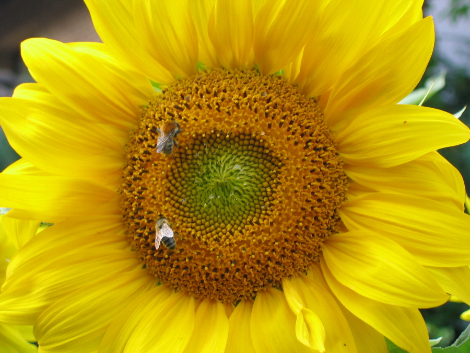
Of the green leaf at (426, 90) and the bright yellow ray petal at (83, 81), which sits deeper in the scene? The green leaf, it's more distant.
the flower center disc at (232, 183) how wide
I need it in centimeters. About 9.4 cm across.
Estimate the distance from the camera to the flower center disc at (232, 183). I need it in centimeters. Approximately 28.1 cm.
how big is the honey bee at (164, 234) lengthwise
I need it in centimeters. Somewhere around 1.4 cm.
